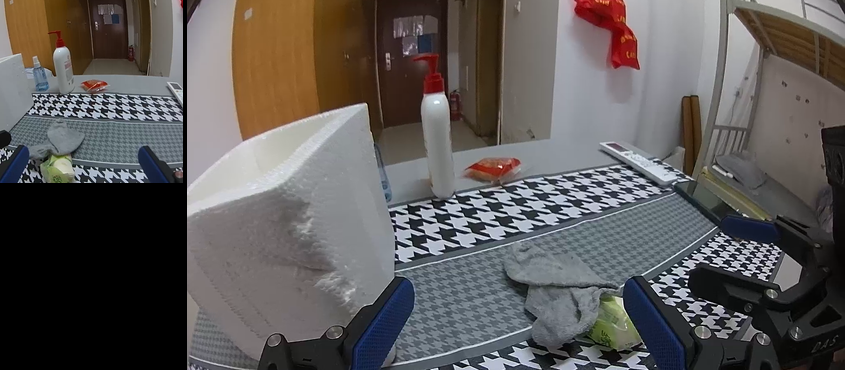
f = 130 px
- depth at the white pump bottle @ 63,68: 14.9 inches.
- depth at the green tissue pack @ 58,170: 5.4 inches.
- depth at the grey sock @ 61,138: 8.4 inches.
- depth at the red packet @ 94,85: 15.8 inches.
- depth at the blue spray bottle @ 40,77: 17.3 inches.
